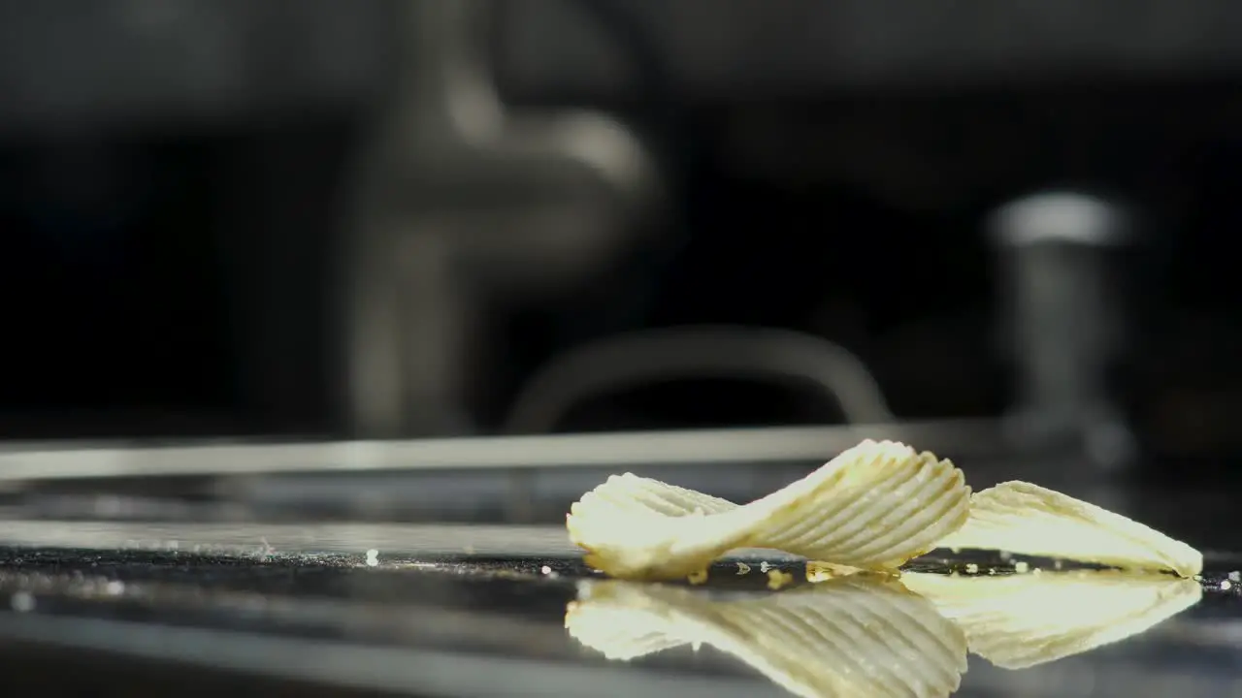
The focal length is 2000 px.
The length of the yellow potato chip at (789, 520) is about 52 mm.
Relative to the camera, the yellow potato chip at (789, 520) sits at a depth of 256 mm.
